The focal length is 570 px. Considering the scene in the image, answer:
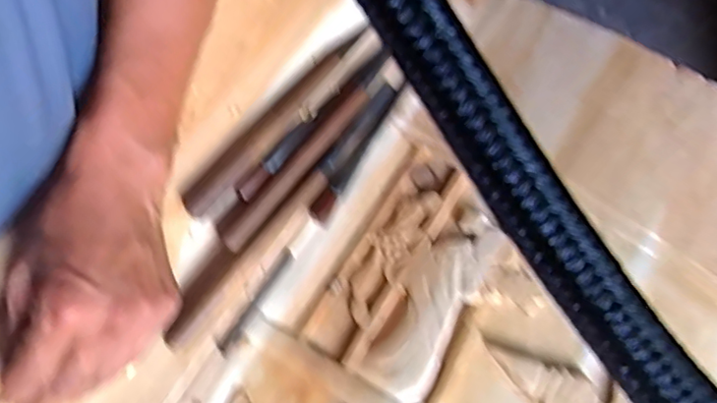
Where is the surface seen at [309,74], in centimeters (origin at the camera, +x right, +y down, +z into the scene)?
(-3.9, -10.0, 44.6)

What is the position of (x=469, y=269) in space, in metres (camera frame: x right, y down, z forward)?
(0.076, 0.047, 0.392)

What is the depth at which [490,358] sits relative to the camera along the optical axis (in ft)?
1.225

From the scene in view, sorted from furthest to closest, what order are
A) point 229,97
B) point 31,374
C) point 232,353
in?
point 229,97 > point 232,353 > point 31,374

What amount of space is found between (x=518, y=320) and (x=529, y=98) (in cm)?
17.5

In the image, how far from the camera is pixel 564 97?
444 millimetres

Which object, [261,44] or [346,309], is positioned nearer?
[346,309]

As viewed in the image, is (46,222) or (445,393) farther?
(445,393)

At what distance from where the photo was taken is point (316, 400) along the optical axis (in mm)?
375

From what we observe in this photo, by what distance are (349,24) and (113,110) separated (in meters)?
0.202

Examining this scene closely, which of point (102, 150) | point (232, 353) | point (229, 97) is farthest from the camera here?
point (229, 97)

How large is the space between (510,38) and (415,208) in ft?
0.566

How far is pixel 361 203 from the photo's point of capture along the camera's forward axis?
424 mm

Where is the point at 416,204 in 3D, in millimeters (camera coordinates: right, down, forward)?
(42, 3, 417)

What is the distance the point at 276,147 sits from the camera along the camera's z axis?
0.426 meters

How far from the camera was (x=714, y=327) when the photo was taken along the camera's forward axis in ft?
1.244

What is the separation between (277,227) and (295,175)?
1.64 inches

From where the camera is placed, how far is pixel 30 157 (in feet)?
1.007

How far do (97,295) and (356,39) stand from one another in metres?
0.271

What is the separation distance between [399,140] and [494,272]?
0.126m

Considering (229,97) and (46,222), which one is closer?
(46,222)

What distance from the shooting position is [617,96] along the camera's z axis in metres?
0.435

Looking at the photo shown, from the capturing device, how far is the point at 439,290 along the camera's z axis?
0.388 m
